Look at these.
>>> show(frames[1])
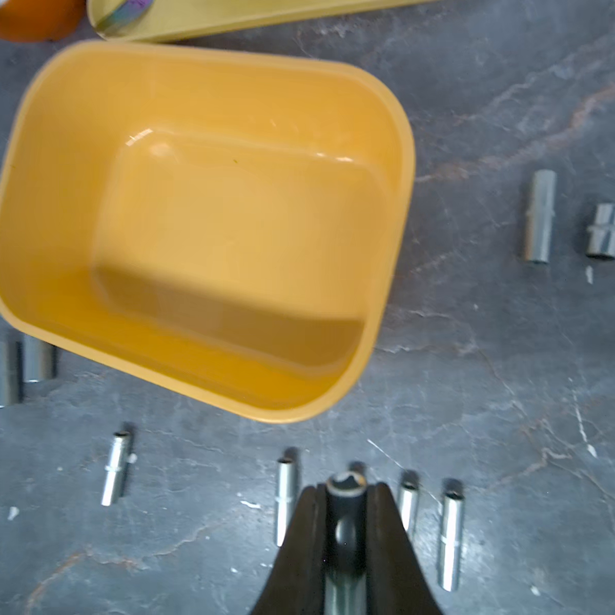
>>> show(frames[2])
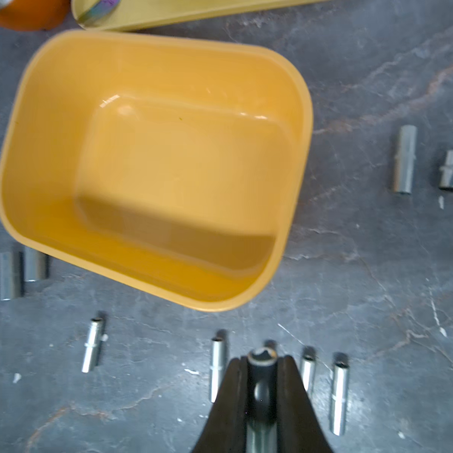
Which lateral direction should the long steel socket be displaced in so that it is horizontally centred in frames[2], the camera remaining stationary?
Right
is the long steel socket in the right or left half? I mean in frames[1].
Left
